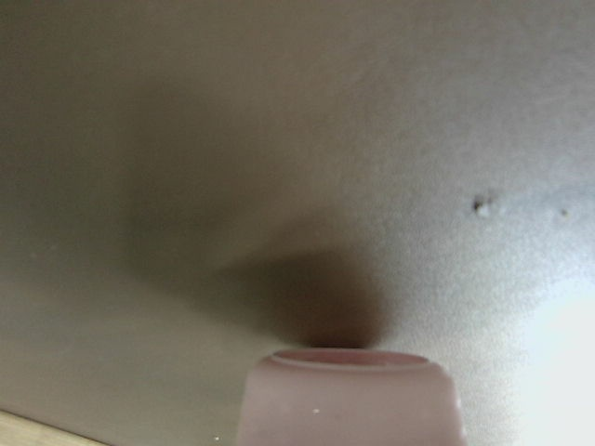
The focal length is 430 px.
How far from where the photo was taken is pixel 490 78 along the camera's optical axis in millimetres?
68

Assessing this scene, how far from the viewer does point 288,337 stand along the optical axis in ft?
0.46

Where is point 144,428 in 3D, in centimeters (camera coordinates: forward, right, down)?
(23.0, -8.3, 11.1)

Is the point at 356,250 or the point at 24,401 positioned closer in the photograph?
the point at 356,250

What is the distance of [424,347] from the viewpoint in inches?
5.66

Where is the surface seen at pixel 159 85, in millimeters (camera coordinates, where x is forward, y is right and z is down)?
(71, -23, -22)

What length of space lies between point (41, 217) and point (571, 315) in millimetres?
143

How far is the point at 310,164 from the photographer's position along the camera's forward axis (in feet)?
0.27

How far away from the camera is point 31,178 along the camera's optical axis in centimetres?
8.8

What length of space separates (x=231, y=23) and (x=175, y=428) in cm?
22.4

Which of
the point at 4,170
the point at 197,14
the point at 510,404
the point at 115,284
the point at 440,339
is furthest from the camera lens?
the point at 510,404

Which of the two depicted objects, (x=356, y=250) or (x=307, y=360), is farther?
(x=307, y=360)

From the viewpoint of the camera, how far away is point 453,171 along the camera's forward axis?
0.08 m

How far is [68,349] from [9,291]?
40mm

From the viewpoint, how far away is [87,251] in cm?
10.7

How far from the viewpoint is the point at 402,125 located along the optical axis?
0.247ft

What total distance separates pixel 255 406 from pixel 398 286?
5.0 cm

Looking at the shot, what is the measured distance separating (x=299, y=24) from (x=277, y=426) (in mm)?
94

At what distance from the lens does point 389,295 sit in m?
0.12

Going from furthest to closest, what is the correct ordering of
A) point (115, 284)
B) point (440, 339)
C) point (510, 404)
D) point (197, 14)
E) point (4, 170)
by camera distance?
point (510, 404)
point (440, 339)
point (115, 284)
point (4, 170)
point (197, 14)

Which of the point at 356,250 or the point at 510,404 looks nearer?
the point at 356,250

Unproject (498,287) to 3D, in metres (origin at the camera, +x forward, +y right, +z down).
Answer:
(0.114, 0.053, 0.018)

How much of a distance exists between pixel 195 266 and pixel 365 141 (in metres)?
0.06
